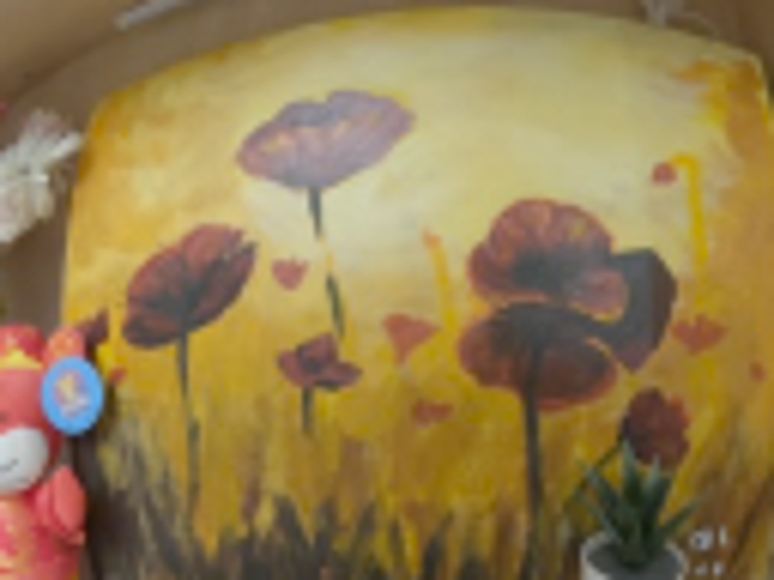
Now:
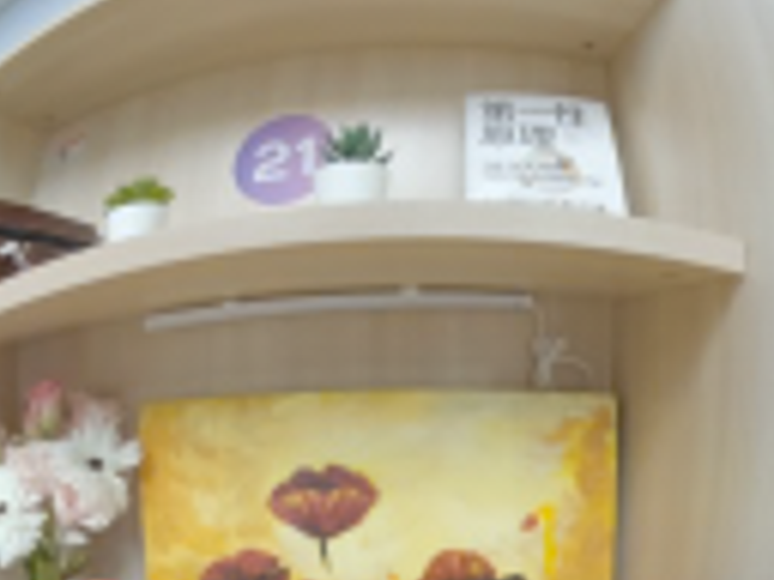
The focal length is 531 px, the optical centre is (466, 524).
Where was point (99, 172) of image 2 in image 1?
out of view
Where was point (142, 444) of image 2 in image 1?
[84, 135]
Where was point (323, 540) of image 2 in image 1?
[316, 194]
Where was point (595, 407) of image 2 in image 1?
[736, 60]
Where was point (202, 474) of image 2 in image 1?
[151, 145]
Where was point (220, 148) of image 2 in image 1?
out of view
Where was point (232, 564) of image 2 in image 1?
[174, 256]
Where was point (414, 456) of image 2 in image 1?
[472, 72]
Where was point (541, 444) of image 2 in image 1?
[668, 79]
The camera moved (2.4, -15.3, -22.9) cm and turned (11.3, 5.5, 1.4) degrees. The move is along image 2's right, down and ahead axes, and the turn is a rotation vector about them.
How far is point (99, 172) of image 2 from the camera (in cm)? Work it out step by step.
Same point in image 1: out of view, so can't triangulate
Estimated depth: about 40.7 cm
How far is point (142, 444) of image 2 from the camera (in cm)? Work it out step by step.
Same point in image 1: (84, 135)
Lens distortion: too large to triangulate
Estimated depth: about 48.1 cm
